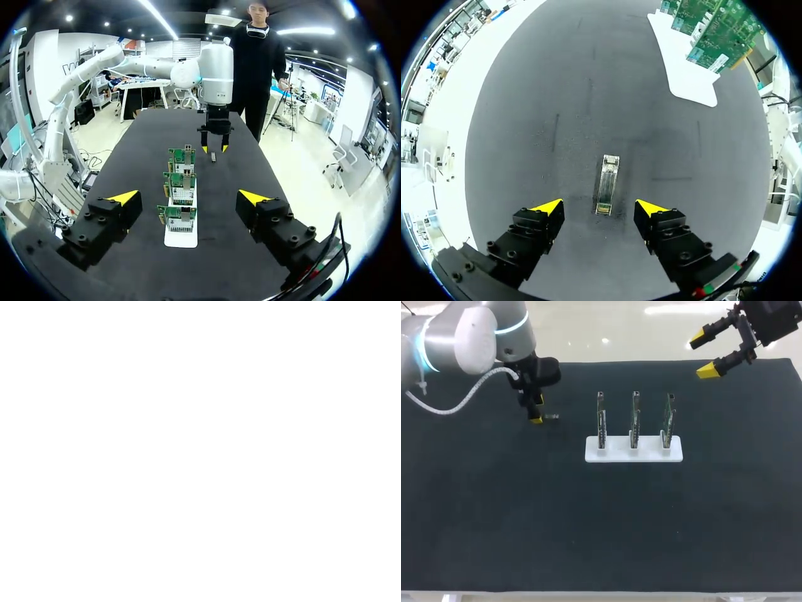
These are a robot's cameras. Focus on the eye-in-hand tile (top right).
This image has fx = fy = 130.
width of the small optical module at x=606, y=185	1.5 centimeters
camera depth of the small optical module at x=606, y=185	11.7 centimeters
